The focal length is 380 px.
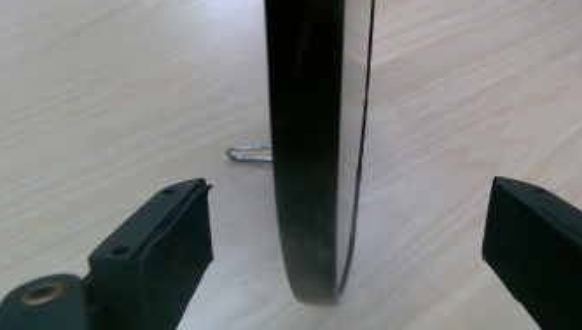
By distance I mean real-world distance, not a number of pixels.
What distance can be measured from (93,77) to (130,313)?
25.3 centimetres

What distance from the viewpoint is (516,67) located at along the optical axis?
305 mm

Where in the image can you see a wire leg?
(249, 152)

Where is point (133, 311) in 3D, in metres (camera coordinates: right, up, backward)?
(-0.027, -0.025, -0.066)

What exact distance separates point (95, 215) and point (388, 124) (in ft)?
0.651

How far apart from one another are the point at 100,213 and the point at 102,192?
0.045 ft

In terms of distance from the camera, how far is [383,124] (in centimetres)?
27.0

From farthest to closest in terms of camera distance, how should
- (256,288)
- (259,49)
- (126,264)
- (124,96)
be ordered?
(259,49), (124,96), (256,288), (126,264)

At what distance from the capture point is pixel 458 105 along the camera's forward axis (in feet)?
0.924

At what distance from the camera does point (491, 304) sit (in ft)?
0.693

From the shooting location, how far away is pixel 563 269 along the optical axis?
0.226ft

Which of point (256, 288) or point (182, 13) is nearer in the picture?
point (256, 288)

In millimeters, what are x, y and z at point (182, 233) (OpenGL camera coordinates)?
(-23, -15, -82)

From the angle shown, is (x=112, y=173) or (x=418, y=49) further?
(x=418, y=49)

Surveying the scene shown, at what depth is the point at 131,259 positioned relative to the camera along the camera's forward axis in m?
0.064

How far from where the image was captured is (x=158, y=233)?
0.074 m

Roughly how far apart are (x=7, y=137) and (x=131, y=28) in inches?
4.59

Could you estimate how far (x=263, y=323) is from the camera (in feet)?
0.660
